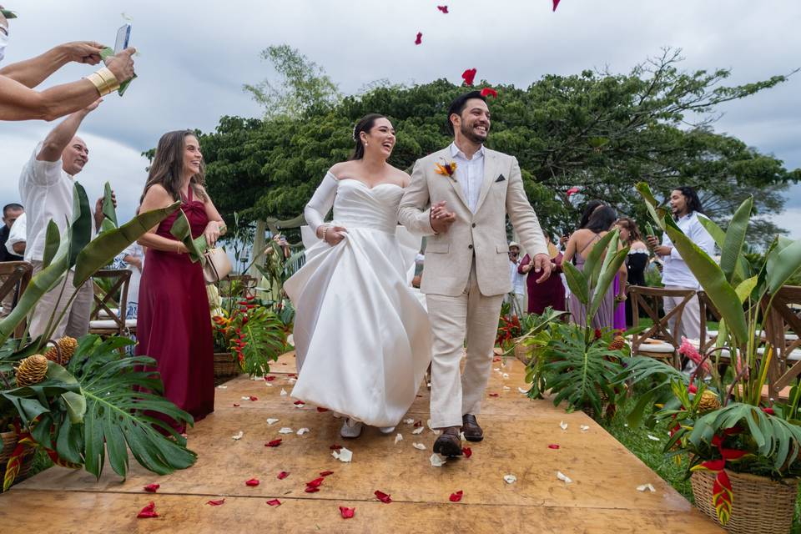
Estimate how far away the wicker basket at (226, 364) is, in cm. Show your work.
Edge pixels: (213, 365), (239, 366)
True size ≈ 24.5 cm
Size in the image = √((239 - 213)² + (366 - 365)²) = 26 px
Focal length ≈ 580 px
Distance = focal length × true size / size in the image = 580 × 24.5 / 26 = 546.5 cm
